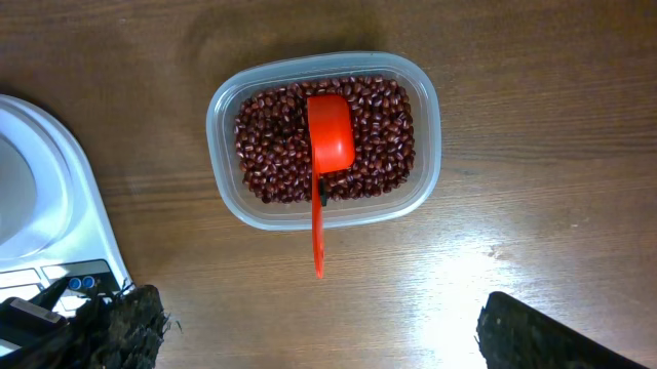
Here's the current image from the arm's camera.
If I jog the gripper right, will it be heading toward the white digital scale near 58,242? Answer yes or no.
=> No
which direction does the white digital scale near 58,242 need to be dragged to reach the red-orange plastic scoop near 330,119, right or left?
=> Right
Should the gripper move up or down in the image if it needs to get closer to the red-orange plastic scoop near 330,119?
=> Up
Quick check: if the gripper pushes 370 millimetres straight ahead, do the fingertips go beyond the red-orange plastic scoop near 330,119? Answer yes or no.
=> Yes
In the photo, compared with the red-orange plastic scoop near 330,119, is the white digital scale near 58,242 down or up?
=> Down
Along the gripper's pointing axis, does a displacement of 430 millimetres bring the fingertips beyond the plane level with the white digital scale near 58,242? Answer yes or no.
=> Yes
